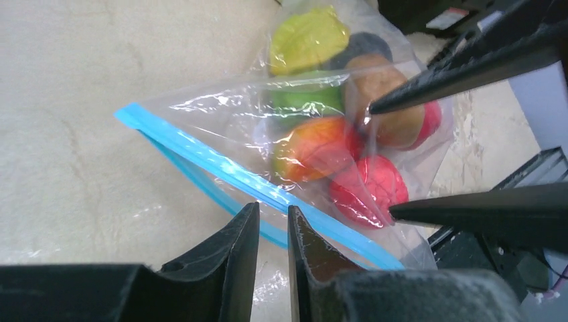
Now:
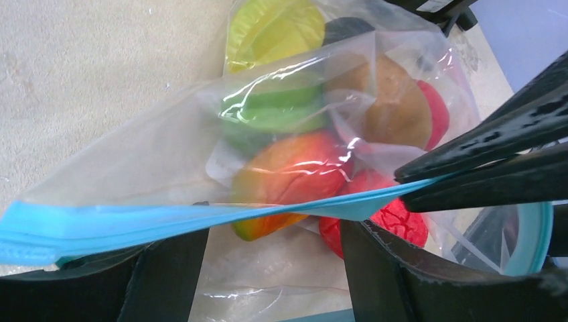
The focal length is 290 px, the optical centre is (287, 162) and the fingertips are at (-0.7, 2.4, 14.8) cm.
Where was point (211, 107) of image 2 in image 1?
[256, 96]
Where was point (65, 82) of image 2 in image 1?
[161, 64]
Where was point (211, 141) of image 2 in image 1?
[256, 119]
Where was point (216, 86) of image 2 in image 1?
[259, 83]
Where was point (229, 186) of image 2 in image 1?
[270, 149]
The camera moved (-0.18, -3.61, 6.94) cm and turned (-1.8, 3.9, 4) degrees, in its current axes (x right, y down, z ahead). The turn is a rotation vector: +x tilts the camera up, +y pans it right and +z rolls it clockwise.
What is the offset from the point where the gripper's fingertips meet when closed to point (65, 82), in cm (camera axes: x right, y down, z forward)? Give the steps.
In image 1: (161, 64)
Lens distortion: small
Without the rotation = (161, 64) rotated by (1.8, -3.9, -4) degrees = (128, 60)
Disparity in x = 128 - 65 = 63 px
Pixels from centre = 128 - 287 = -159 px
Depth = (focal length * move right - pixels from centre * move ahead) / disparity = (290 * (-0.18) - (-159) * 6.94) / 63 = (-52.2 - (-1103.46)) / 63 = 1051.26 / 63 = 16.7 cm
Right of the camera ~ -13.0 cm
Down from the camera ~ -4.7 cm
Offset = (right, down, depth) - fingertips = (-13.0, -4.7, 16.7) - (-0.7, 2.4, 14.8) = (-12.3, -7.1, 1.9) cm
Between the fingers? no
